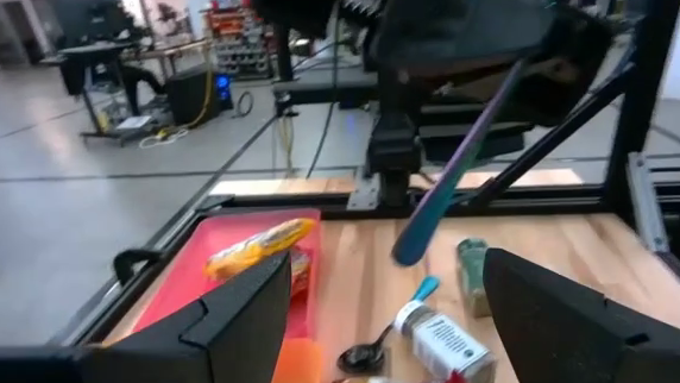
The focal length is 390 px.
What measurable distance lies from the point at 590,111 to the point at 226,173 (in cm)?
299.0

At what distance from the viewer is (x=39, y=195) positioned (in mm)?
3240

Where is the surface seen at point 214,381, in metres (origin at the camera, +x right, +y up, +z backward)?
(-0.020, -0.030, -0.061)

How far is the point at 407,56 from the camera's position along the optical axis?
169 mm

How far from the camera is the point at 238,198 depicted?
2.547ft

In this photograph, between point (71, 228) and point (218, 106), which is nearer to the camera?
point (71, 228)

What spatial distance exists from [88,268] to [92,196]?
1106 mm

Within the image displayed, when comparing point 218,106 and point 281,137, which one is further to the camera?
point 218,106

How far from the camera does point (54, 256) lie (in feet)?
7.812

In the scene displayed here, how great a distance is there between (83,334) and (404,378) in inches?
15.45

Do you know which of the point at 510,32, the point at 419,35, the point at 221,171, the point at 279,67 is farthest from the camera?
the point at 221,171

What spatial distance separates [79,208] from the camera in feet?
9.661

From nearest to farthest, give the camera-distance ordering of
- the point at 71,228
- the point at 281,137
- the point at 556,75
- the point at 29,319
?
the point at 556,75 → the point at 281,137 → the point at 29,319 → the point at 71,228

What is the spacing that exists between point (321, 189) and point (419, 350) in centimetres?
45.0

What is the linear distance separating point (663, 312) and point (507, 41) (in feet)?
1.559

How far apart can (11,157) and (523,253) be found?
17.302 feet

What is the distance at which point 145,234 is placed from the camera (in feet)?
8.185

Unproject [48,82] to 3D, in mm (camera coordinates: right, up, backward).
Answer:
(-4368, 1628, -5882)

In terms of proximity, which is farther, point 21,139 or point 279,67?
point 21,139

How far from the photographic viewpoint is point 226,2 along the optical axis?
5.523m

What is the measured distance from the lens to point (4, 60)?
5458 millimetres

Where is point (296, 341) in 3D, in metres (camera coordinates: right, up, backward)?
(-0.041, -0.144, -0.367)

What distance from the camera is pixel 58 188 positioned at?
3.333 m
